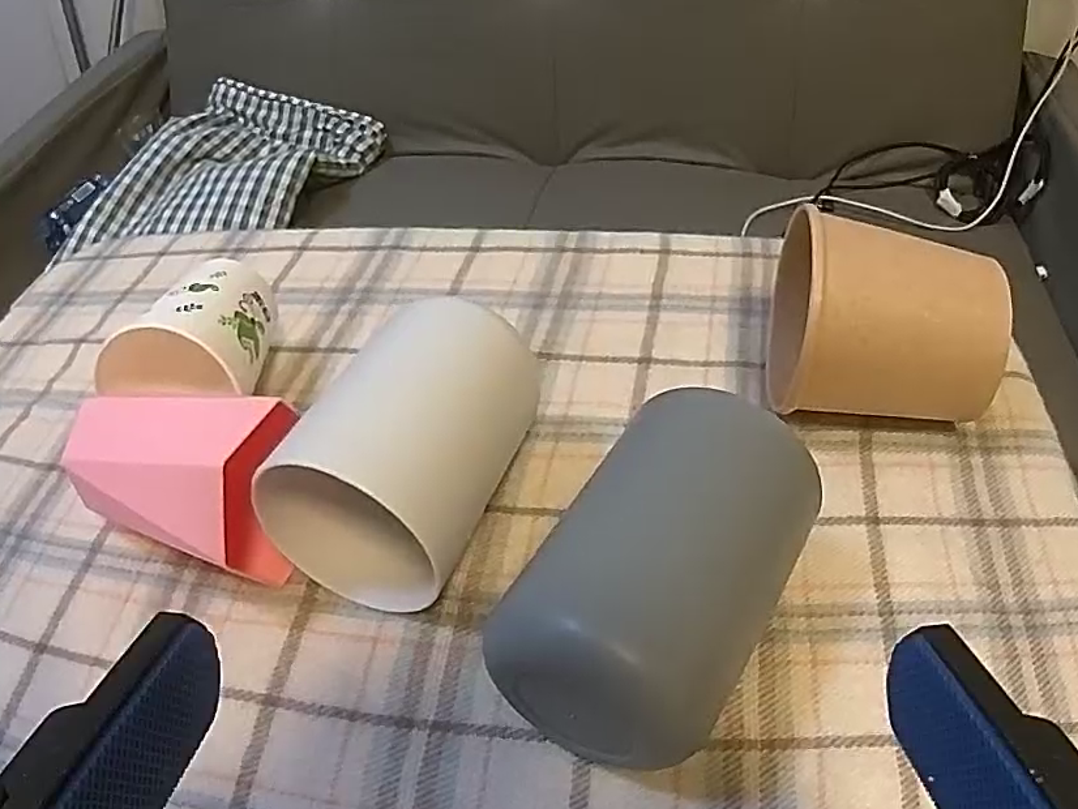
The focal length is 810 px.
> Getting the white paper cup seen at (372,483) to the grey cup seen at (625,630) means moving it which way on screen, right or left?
Right.
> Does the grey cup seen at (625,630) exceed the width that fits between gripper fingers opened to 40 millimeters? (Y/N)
Y.
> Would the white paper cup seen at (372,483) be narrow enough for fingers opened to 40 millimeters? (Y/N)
N.
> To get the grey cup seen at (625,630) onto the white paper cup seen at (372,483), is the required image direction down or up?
Up.
